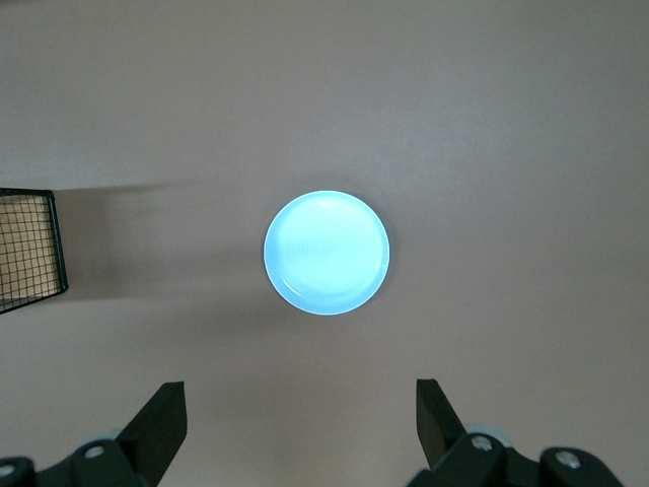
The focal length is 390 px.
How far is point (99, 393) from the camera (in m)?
0.634
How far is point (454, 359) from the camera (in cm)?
60.8
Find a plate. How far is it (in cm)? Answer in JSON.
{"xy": [326, 246], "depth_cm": 59.3}
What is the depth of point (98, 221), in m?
0.601
